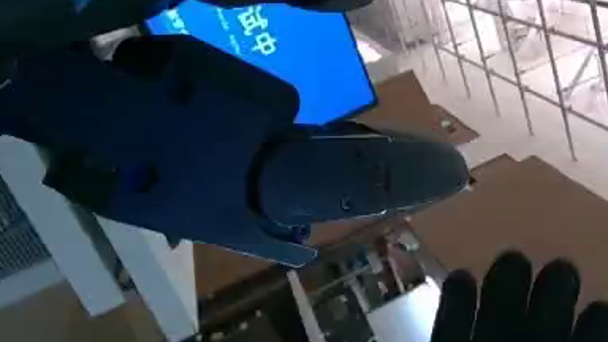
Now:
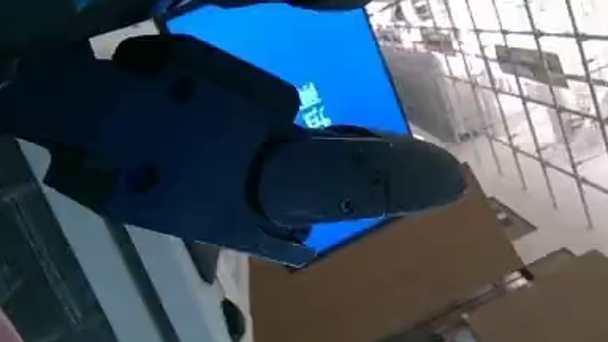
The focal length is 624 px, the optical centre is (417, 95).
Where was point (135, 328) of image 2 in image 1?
[62, 235]
